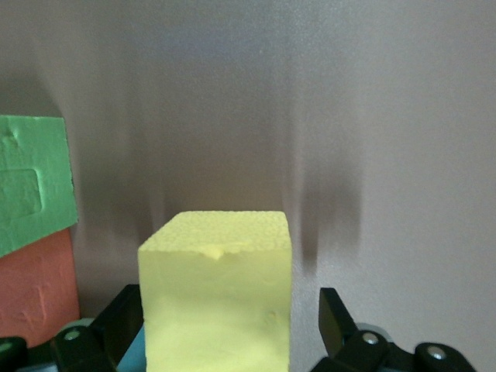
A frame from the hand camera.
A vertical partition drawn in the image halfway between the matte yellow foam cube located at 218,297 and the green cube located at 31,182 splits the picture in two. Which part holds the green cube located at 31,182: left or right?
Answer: Left.
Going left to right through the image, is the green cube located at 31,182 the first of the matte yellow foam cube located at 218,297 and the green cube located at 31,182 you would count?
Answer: Yes.
